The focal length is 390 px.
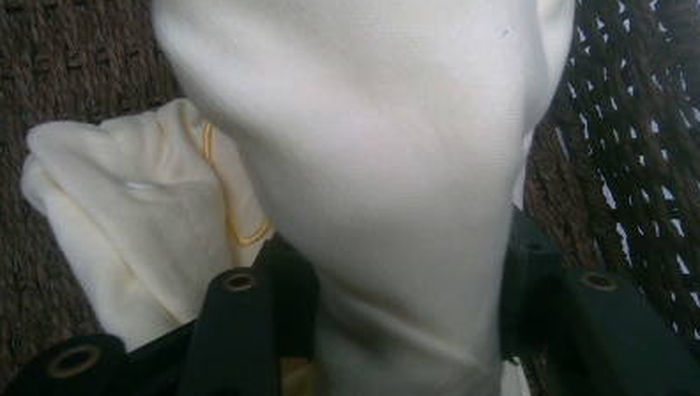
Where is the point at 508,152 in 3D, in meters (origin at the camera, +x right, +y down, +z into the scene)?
(0.027, -0.008, 0.066)

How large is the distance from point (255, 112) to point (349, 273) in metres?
0.033

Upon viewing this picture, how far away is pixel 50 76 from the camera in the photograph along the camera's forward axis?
150 mm

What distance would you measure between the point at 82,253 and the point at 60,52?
0.289ft

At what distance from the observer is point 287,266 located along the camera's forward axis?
0.251 feet

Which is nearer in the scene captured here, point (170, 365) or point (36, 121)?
point (170, 365)

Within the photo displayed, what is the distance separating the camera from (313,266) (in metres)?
0.075

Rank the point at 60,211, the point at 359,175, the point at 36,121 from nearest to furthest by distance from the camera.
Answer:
the point at 359,175 → the point at 60,211 → the point at 36,121

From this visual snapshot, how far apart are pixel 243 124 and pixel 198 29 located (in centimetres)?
1.7

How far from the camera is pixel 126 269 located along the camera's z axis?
0.393 ft

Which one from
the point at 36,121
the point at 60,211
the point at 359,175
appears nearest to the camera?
the point at 359,175

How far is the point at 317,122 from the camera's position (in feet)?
0.205

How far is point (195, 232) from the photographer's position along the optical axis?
0.410ft

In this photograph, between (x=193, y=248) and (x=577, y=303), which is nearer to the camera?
(x=577, y=303)

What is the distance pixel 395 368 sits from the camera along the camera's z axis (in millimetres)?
76

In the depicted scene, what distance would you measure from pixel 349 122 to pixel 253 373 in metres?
0.040

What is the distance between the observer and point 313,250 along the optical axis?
72 millimetres

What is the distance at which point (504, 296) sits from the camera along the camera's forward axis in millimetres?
78

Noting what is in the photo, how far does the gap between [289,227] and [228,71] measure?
29 millimetres

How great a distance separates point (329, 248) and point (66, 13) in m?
0.159

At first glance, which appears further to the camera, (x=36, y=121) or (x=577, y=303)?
(x=36, y=121)

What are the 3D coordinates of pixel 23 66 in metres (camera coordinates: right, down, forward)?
(-0.125, -0.051, 0.148)

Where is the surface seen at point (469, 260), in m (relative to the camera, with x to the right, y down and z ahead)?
(0.022, 0.012, 0.071)
